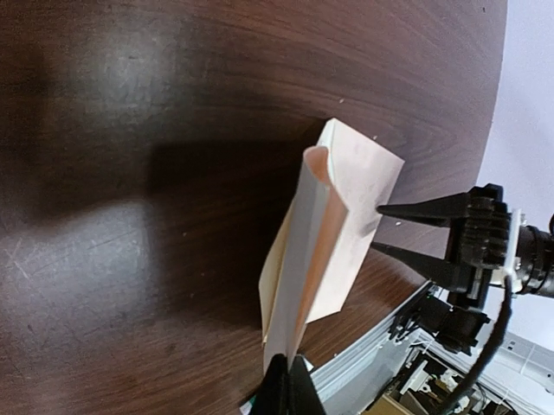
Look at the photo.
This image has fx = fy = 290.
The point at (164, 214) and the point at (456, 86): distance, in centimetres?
33.7cm
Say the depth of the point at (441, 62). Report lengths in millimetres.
It's 236mm away.
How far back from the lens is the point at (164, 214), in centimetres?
I'd say 12.3cm.
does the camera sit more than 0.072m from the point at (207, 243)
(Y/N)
Y
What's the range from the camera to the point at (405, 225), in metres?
I'd say 0.313m.
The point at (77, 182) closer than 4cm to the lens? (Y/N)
N
